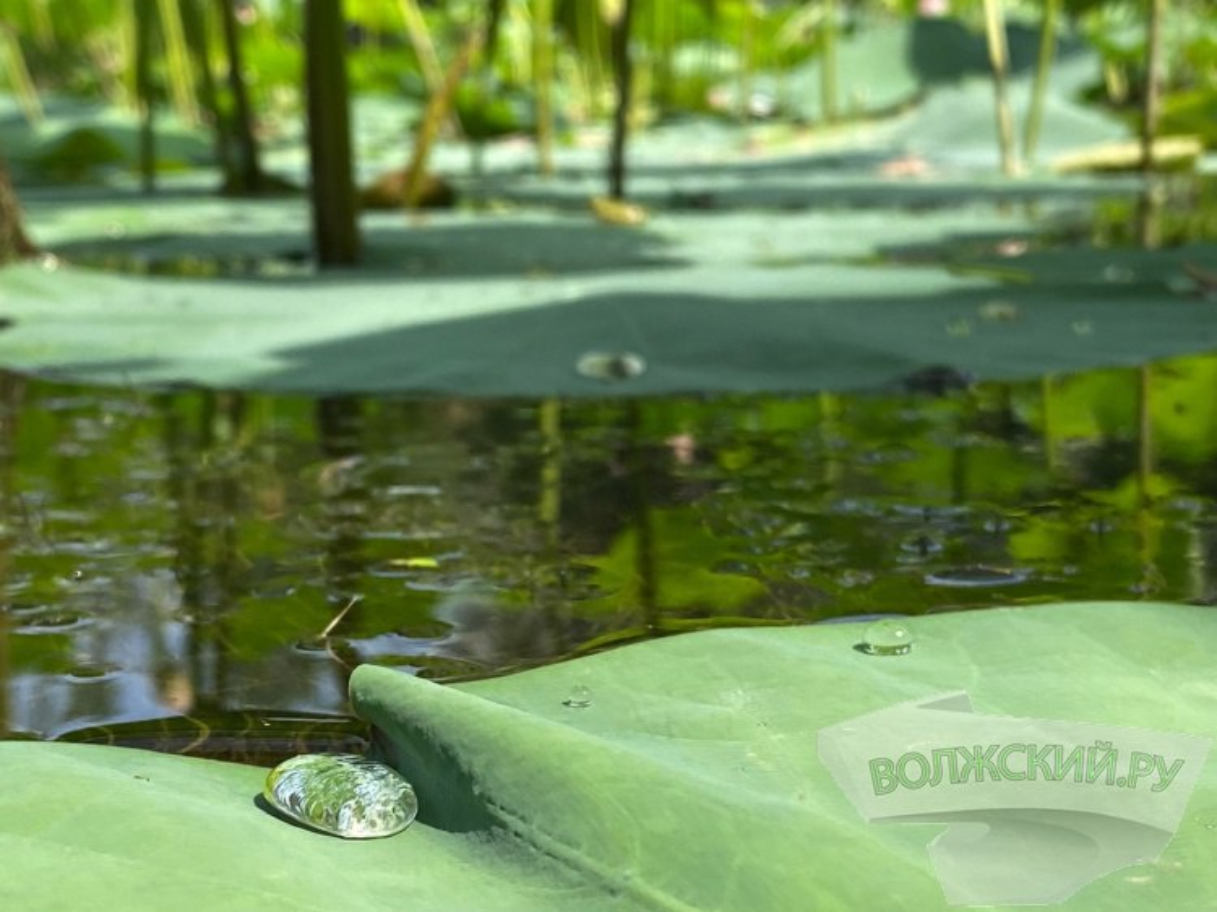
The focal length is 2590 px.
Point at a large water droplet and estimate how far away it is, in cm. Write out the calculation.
Location: (610, 365)
Endpoints: (575, 365), (645, 365)
Apparent size = 645 - 575 = 70 px
Actual size ~ 2.0 cm
Distance = focal length * actual size / apparent size = 2590 * 2.0 / 70 = 74.0 cm
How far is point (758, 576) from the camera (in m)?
0.527
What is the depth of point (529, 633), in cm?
49.6
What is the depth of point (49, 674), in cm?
47.9
